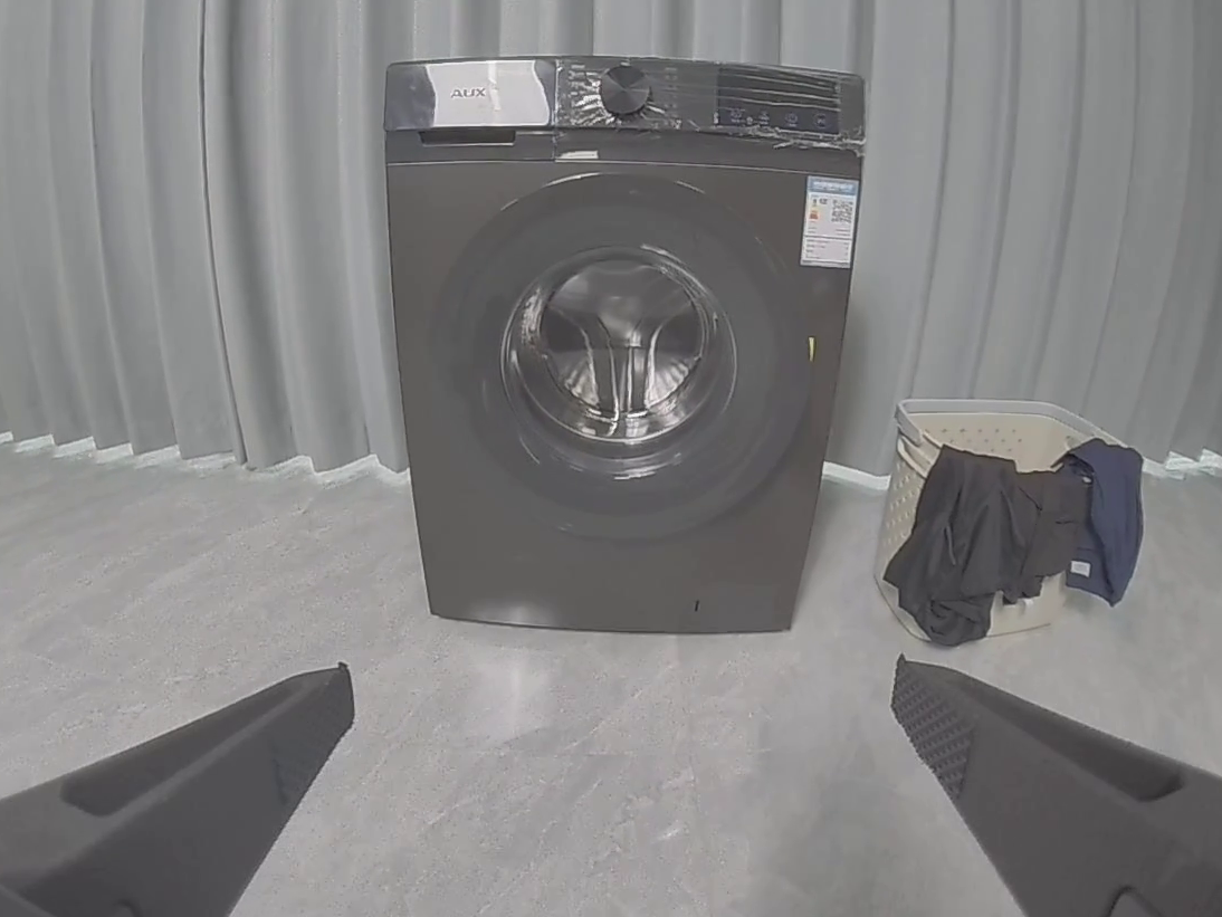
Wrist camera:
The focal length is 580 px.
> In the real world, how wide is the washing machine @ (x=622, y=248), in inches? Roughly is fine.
Maybe 23 inches.
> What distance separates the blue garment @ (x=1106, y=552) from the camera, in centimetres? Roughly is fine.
Around 71 centimetres.
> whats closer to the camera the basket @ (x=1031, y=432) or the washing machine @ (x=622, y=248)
the washing machine
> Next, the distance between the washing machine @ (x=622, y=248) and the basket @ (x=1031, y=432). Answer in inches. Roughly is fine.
Straight line: 35 inches.
